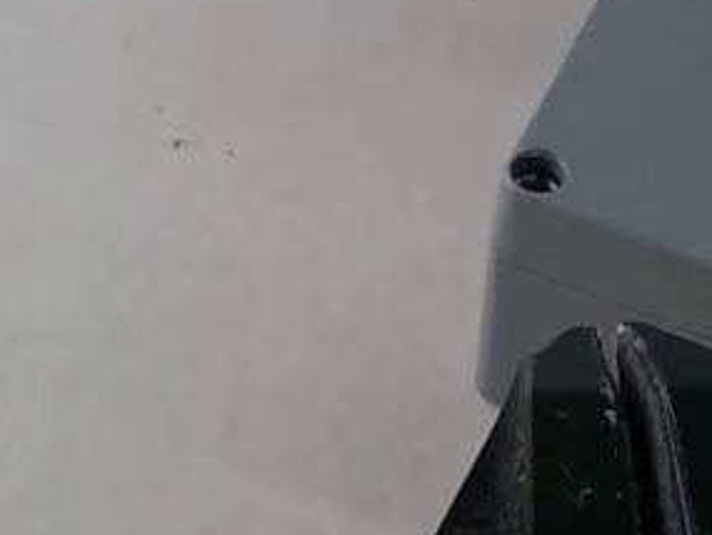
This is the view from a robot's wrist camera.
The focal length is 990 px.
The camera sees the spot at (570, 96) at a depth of 14 cm.
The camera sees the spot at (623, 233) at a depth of 13 cm.
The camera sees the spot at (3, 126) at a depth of 21 cm.
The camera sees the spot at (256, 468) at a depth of 17 cm.
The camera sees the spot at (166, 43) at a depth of 23 cm.
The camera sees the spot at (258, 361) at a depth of 18 cm.
